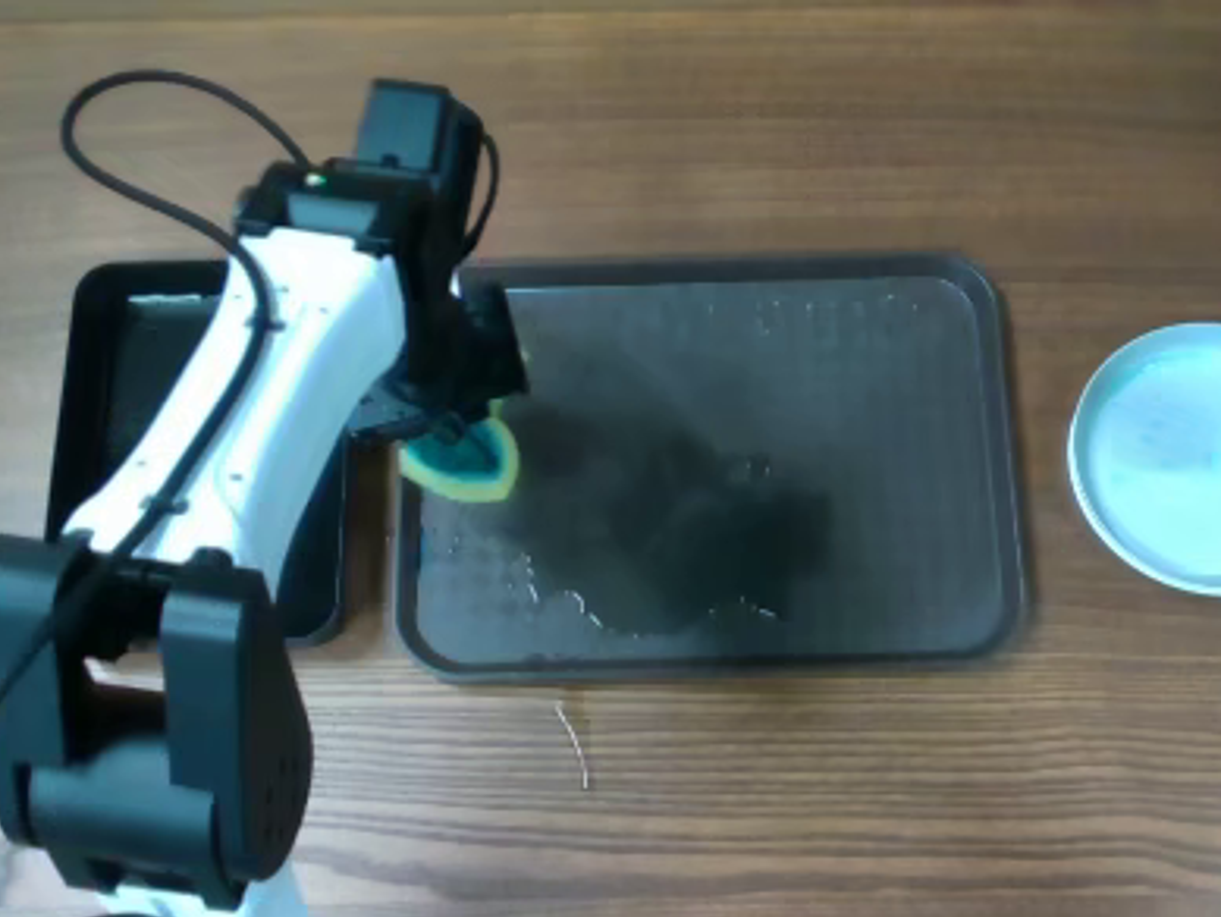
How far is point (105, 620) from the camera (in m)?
0.502
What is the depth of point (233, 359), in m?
0.535
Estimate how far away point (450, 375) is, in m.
0.754
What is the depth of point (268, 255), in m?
0.575
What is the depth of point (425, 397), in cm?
76.5
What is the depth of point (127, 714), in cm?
49.8
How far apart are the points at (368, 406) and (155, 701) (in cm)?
30.3
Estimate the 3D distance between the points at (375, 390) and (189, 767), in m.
0.344
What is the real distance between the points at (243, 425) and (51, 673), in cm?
10.8
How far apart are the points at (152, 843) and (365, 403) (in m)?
0.340
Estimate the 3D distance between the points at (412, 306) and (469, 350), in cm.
13.6
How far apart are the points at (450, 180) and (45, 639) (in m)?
0.327
